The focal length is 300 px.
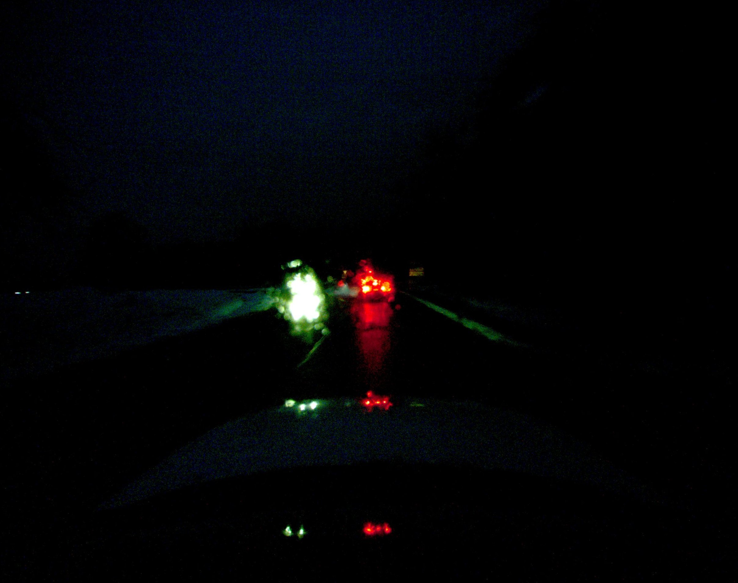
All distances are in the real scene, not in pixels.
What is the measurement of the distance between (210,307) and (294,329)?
10863 mm

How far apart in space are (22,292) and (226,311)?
67962mm

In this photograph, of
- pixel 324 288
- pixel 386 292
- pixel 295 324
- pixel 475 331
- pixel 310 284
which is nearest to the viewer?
pixel 475 331

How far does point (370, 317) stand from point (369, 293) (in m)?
11.2

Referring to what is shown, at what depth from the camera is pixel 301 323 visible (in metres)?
11.1

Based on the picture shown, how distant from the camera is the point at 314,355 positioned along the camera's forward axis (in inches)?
263

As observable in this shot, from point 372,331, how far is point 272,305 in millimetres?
14190

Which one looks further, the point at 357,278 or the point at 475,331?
the point at 357,278

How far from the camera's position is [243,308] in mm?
20030

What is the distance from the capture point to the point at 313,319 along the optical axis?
12.7 m

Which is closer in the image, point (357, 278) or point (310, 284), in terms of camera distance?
point (357, 278)

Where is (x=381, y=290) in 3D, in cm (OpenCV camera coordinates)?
(97, -11, 2363)

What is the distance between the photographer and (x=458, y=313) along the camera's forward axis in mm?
12330

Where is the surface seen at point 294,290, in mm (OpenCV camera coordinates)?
(-9073, -171, 36083)

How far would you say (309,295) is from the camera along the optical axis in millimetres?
36422

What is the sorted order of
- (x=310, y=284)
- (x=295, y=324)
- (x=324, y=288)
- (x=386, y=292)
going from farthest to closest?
(x=310, y=284), (x=324, y=288), (x=386, y=292), (x=295, y=324)

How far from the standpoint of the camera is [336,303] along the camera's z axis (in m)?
30.9

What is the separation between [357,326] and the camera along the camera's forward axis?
33.1 ft

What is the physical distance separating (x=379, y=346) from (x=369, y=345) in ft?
1.05

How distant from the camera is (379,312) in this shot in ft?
47.5

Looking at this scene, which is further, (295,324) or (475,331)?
(295,324)

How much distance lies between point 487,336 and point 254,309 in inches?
561

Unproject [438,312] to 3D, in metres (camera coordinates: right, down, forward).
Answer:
(3.26, 0.99, 13.87)
